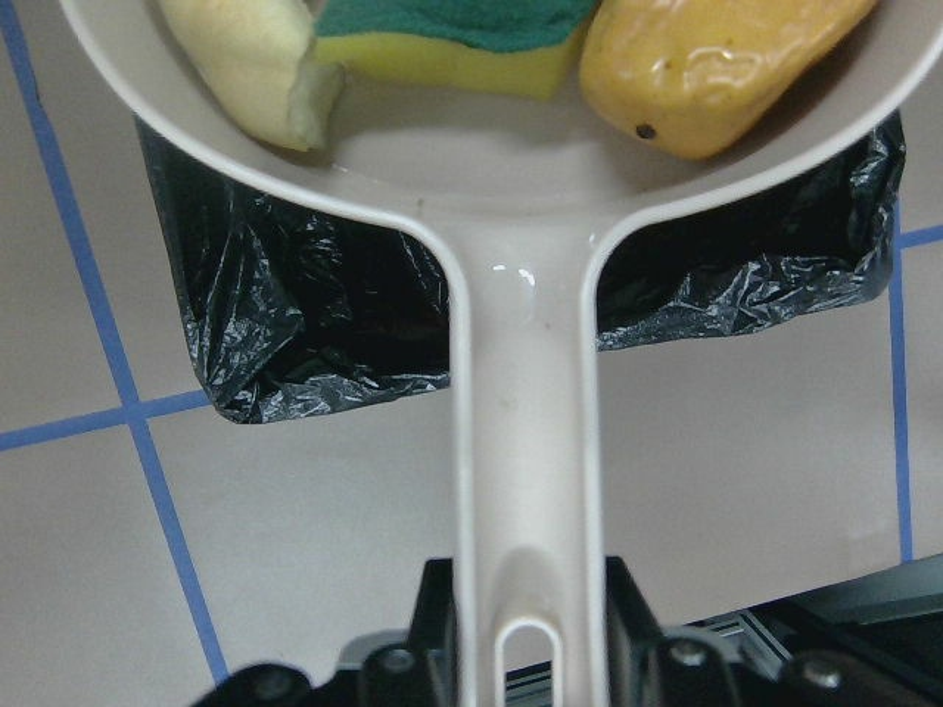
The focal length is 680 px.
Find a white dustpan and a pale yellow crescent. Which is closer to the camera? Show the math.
White dustpan: at (525, 427), depth ≈ 14.6 cm
Pale yellow crescent: at (249, 75), depth ≈ 19.0 cm
Compare the depths: 14.6 < 19.0
Closer to the camera: white dustpan
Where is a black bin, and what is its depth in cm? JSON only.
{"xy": [293, 323], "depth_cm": 29.3}
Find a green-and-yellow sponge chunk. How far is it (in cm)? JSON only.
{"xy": [441, 37], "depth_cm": 18.4}
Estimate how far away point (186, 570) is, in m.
0.412
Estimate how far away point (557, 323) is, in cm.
14.8
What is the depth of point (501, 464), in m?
0.145
